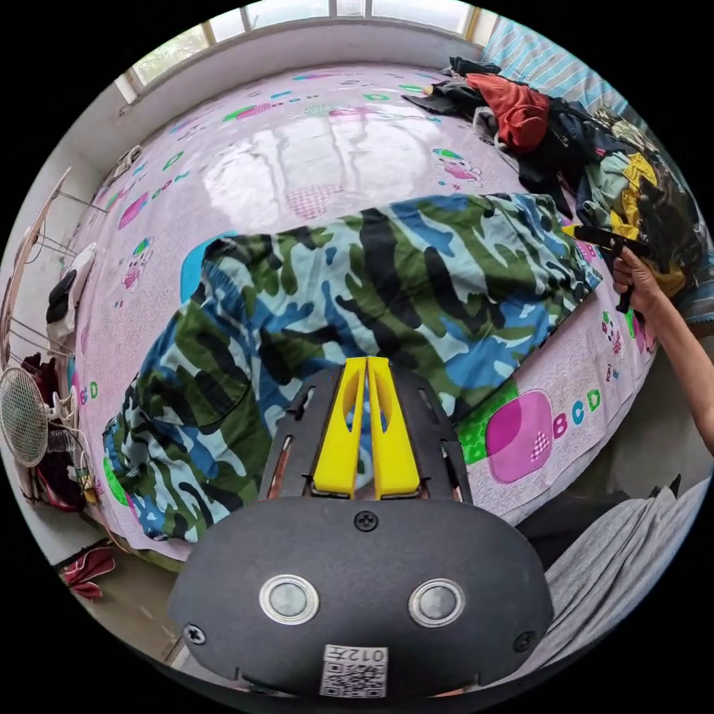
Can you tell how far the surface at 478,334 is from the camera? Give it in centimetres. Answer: 24.2
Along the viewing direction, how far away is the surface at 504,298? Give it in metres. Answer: 0.251
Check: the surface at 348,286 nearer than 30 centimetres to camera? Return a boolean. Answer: true
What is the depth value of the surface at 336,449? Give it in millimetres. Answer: 73
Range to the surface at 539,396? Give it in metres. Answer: 0.248
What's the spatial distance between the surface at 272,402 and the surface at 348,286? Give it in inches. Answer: 6.2
